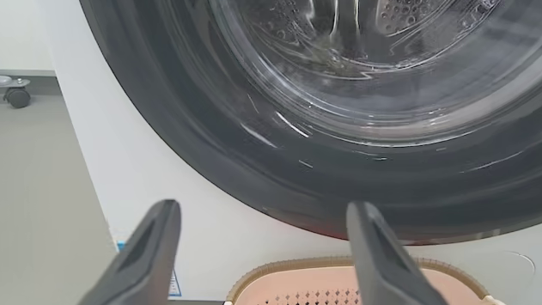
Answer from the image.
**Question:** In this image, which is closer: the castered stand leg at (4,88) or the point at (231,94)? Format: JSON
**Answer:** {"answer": "point at (231,94)"}

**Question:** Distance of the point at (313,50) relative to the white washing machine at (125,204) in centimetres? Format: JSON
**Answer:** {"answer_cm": 26.8}

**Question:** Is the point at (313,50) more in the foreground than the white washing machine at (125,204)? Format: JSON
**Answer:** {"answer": true}

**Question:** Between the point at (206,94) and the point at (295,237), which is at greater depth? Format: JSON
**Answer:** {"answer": "point at (295,237)"}

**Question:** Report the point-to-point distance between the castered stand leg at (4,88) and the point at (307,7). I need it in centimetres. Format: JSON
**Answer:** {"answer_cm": 93.0}

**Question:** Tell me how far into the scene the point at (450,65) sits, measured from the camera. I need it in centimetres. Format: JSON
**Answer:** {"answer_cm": 38.3}

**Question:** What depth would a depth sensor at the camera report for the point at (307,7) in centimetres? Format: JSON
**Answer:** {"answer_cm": 38.0}

